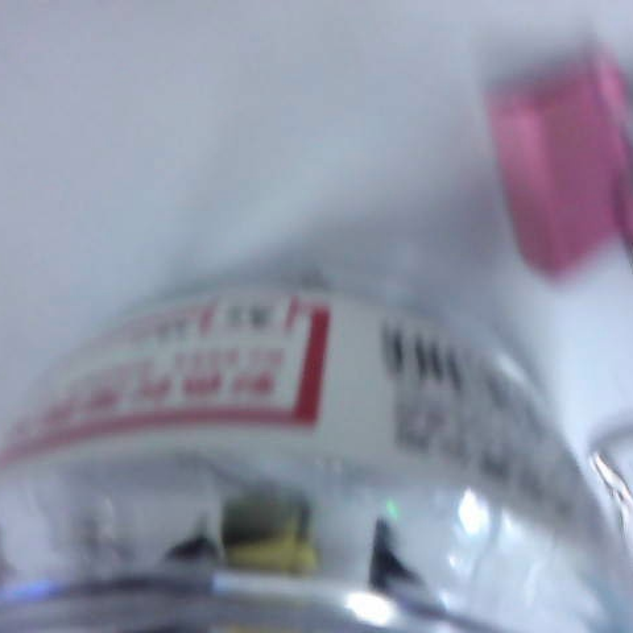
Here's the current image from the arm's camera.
[INFO] lateral correction for the pink clip seen at (567, 158): right
[INFO] estimated depth of the pink clip seen at (567, 158): 7.8 cm
[INFO] wrist cam up-down from the tool axis to the pink clip seen at (567, 158): 5.8 cm up
